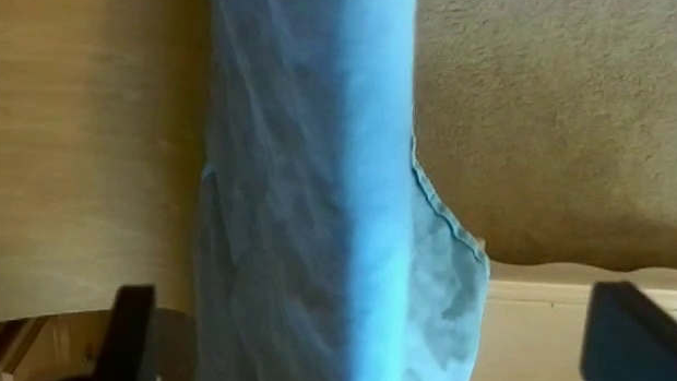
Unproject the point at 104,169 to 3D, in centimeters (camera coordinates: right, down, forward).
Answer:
(-17.7, -1.6, 58.7)

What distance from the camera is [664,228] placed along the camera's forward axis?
1.034 metres

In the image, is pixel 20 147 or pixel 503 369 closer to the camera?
pixel 20 147

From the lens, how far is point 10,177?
58.8 cm

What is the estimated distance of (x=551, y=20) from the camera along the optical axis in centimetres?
93.4

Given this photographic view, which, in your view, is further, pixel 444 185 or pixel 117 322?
pixel 444 185

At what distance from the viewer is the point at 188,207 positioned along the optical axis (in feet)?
1.967

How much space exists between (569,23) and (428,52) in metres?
0.153

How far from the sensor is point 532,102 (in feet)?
3.185

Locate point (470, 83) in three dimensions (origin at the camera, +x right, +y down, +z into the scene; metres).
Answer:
(0.149, -0.124, 0.961)

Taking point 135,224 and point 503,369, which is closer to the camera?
point 135,224

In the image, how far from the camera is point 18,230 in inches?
23.77

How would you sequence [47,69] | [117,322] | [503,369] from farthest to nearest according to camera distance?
[503,369] → [47,69] → [117,322]

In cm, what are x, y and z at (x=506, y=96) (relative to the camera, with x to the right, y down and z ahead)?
(19.0, -10.8, 96.8)

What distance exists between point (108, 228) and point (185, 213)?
63mm

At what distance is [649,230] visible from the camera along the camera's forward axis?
1035 millimetres

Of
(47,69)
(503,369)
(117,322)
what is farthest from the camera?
(503,369)

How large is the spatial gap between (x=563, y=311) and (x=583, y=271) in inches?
2.53

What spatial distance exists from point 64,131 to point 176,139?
3.33 inches

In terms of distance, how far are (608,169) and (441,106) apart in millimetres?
213

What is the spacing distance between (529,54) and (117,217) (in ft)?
1.789

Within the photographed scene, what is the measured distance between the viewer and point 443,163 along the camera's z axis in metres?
0.998

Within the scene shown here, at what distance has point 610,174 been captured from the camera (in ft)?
3.303
